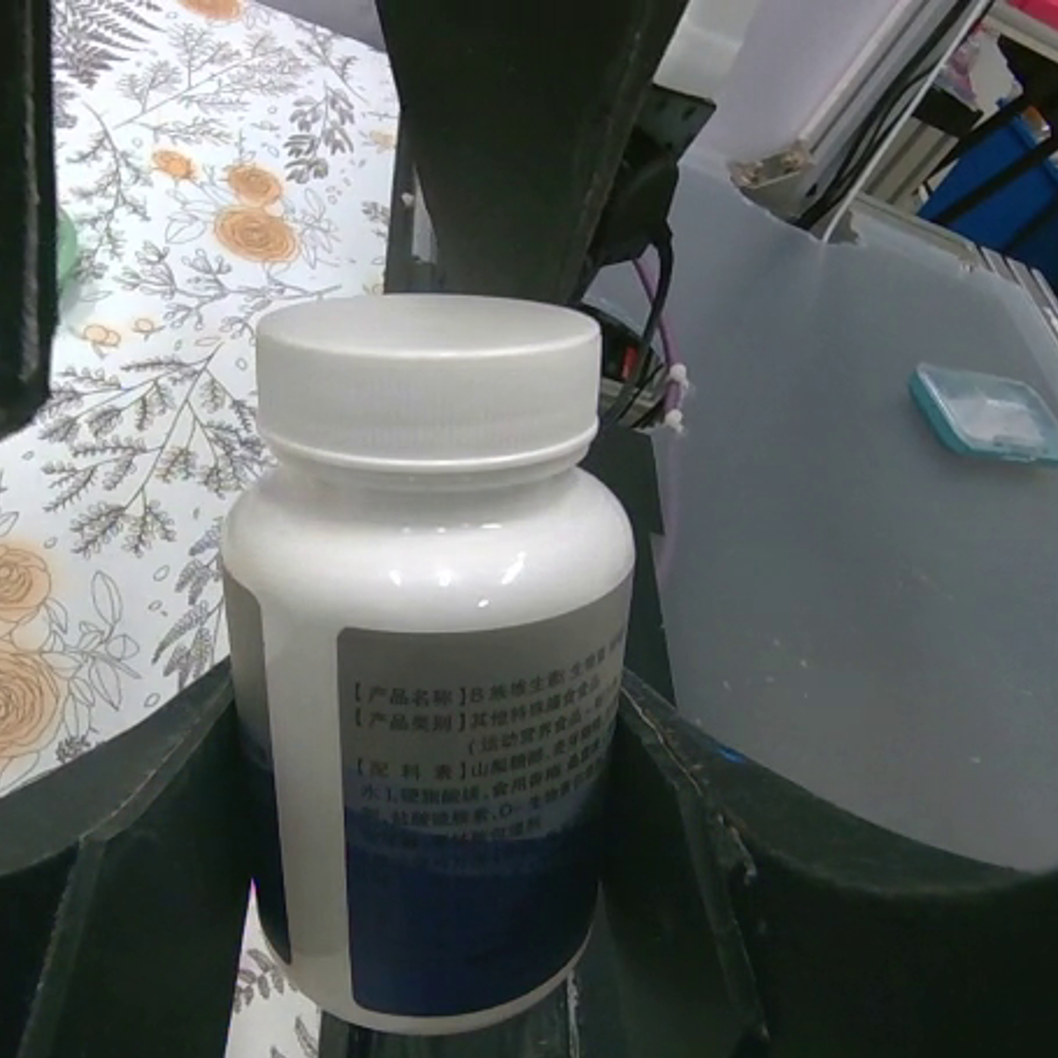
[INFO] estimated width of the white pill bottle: 4 centimeters
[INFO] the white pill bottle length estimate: 9 centimeters
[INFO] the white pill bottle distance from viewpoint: 9 centimeters
